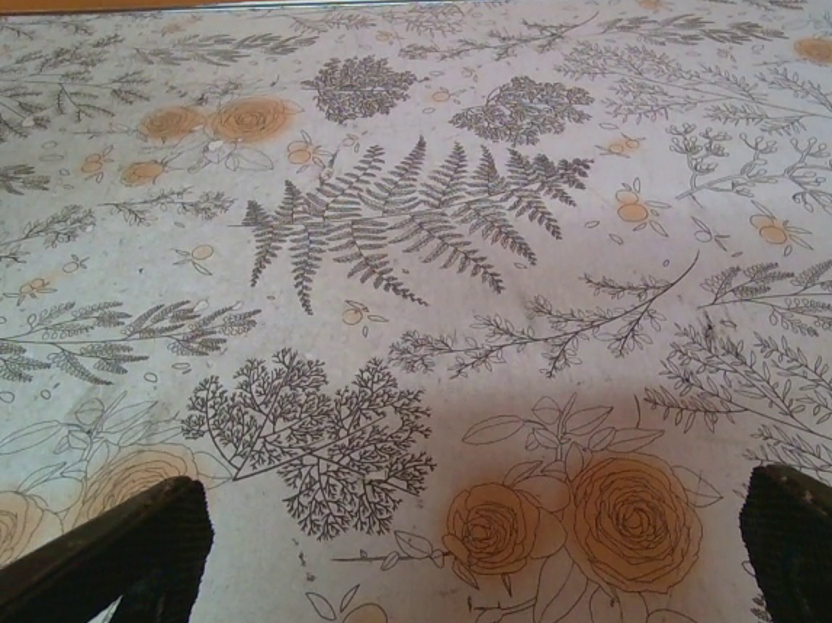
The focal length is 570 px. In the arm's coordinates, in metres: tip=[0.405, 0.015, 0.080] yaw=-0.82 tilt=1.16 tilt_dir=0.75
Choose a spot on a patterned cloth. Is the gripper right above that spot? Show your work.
Patterned cloth: pixel (472, 288)
Going straight down, the gripper lands at: (479, 598)
Offset right in the picture ≈ -0.001 m
Offset up in the picture ≈ 0.108 m
Picture right, in the arm's axes = (cos(yaw), sin(yaw)) = (cos(-0.82), sin(-0.82)) = (0.682, -0.731)
Picture up, in the arm's axes = (-sin(yaw), cos(yaw)) = (0.731, 0.682)
Move = offset right × picture right + offset up × picture up = -0.001 × (0.682, -0.731) + 0.108 × (0.731, 0.682) = (0.078, 0.074) m
Target = tip + move = (0.405, 0.015) + (0.078, 0.074) = (0.483, 0.089) m
Distance to move = √(0.078² + 0.074²) = 0.108 m
Lined up (within 0.02 m)? 0.108 ≥ 0.02, so no
